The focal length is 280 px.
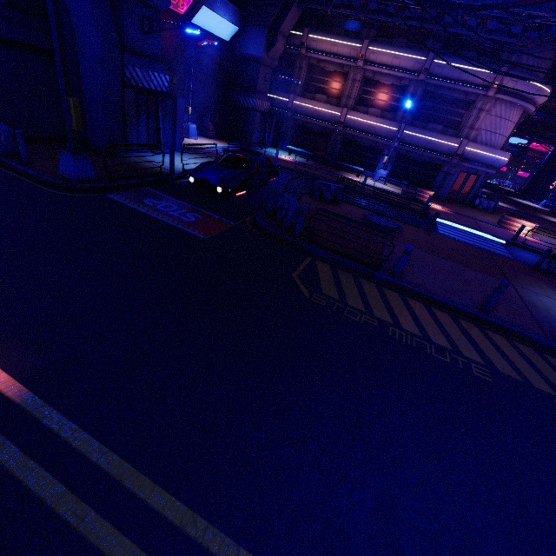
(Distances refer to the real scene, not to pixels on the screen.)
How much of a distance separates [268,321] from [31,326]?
414 centimetres

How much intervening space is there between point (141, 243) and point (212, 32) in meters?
21.4

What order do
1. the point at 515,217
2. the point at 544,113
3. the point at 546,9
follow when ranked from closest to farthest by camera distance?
1. the point at 546,9
2. the point at 515,217
3. the point at 544,113

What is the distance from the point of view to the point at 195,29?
12055 millimetres

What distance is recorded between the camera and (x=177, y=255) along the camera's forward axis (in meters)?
7.41

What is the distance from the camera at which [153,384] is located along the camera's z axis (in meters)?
4.23

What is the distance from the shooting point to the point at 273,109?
26.4m

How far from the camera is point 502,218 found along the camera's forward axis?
20.4 metres

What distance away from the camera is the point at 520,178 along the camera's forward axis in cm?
6625

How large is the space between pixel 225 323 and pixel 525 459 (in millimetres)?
5690

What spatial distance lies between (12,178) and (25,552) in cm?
1068

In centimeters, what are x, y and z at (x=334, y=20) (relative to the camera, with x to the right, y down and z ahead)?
(457, -2101, 2267)

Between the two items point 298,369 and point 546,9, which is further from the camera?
point 546,9

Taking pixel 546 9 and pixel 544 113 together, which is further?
pixel 544 113

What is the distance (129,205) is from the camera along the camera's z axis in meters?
9.34

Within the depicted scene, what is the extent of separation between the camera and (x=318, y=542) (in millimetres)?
3113

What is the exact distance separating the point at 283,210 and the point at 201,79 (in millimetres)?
17628

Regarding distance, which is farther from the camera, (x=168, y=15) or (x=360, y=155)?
(x=360, y=155)

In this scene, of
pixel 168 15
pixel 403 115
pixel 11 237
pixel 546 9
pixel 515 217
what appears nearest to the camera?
pixel 11 237

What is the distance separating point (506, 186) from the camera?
64.5 meters

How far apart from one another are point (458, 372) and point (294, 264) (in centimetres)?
488

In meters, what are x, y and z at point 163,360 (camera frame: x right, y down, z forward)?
(-1.90, 1.38, 4.61)

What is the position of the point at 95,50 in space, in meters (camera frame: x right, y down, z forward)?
(-7.23, -8.98, 10.98)
